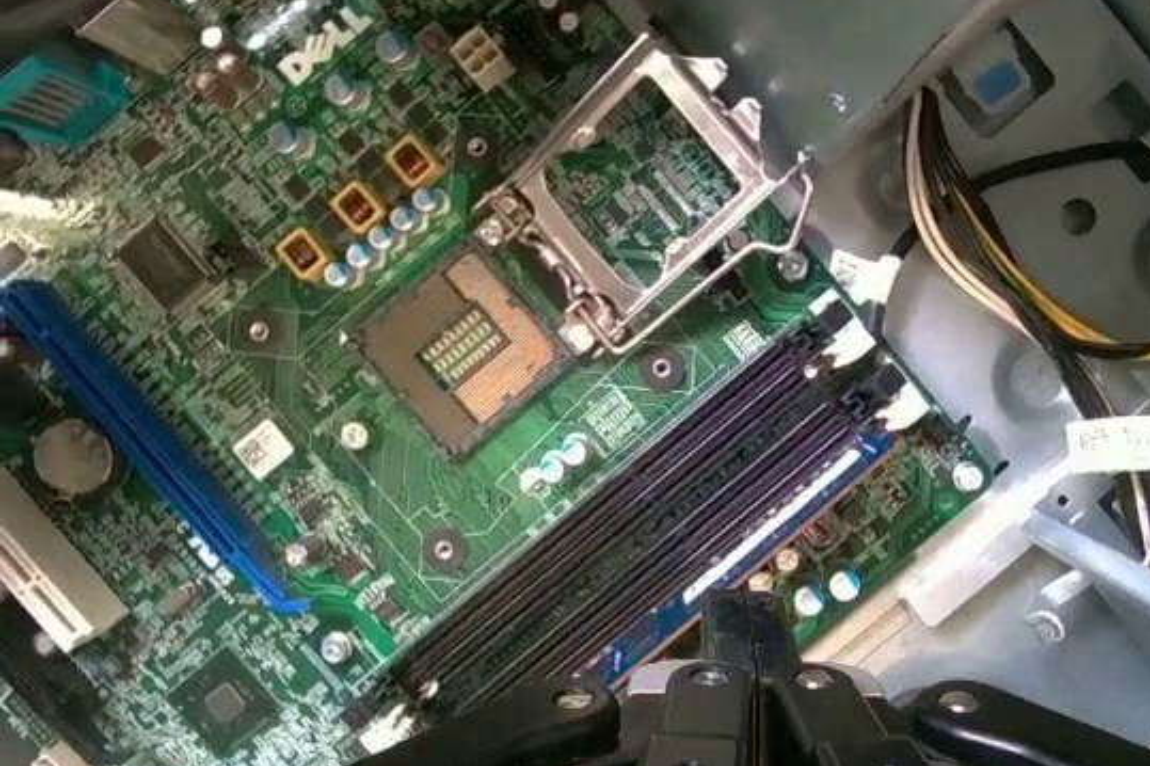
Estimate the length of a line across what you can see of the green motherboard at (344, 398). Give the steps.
Real size ≈ 15.3 cm
Edges: (91, 143), (506, 561)
Apparent size = √((506 - 91)² + (561 - 143)²) = 589 px
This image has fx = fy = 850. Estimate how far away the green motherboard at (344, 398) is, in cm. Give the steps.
Depth = focal length × real size / apparent size = 850 × 15.3 / 589 = 22.1 cm
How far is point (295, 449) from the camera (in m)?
0.220
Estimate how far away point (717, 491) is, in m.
0.217
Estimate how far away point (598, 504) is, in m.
0.216
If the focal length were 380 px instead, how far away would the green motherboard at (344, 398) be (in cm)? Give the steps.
Depth = focal length × real size / apparent size = 380 × 15.3 / 589 = 9.9 cm
